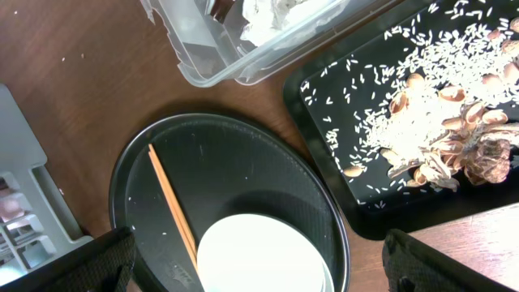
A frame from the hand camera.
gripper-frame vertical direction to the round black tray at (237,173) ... down
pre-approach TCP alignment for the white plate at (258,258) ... right 0.0 inches and down 8.3 inches
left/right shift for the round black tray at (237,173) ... left 1.1 inches
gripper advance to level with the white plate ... 7.3 inches
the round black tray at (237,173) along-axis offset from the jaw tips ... 8.7 inches
